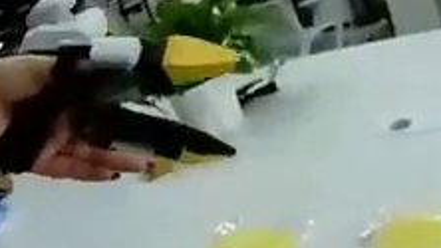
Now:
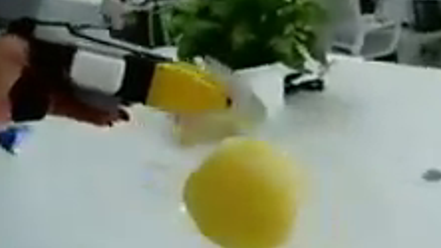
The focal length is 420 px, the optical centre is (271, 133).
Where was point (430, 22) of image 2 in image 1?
[369, 14]
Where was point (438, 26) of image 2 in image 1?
[378, 16]
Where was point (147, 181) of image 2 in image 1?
[127, 217]
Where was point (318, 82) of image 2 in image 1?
[271, 85]
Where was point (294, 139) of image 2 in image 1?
[259, 140]
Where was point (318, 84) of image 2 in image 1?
[271, 86]
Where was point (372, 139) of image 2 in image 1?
[334, 116]
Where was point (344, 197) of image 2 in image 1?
[320, 170]
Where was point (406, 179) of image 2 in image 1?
[375, 137]
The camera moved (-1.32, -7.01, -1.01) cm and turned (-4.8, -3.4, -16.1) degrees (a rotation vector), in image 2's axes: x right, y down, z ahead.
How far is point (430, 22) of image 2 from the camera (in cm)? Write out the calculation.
Match in image 1: (369, 14)
Lens distortion: too large to triangulate
Estimated depth ≈ 401.3 cm
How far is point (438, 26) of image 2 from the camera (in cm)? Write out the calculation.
Match in image 1: (378, 16)
Lens distortion: too large to triangulate
Estimated depth ≈ 396.4 cm
